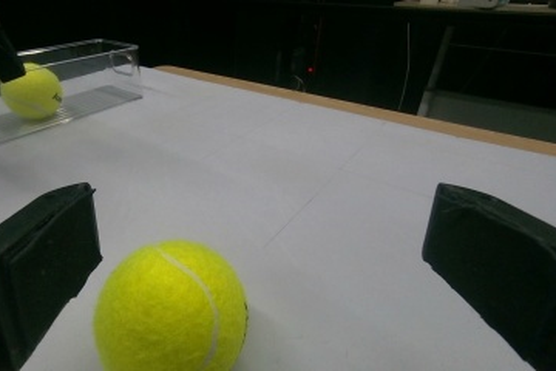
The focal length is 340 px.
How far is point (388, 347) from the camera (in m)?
0.170
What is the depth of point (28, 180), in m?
0.306
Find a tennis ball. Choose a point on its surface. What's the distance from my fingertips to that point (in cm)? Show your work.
Where the fingertips would meet: pixel (259, 204), depth ≈ 11.2 cm
Tennis ball: pixel (170, 311), depth ≈ 11.9 cm
Forward = object depth - fingertip depth = 11.9 - 11.2 = 0.7 cm
Right of the fingertips ≈ -3.1 cm
Down from the fingertips ≈ 3.8 cm
Distance = √(forward² + right² + down²) = √(0.7² + (-3.1)² + 3.8²) = 5.0 cm
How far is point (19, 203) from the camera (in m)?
0.275
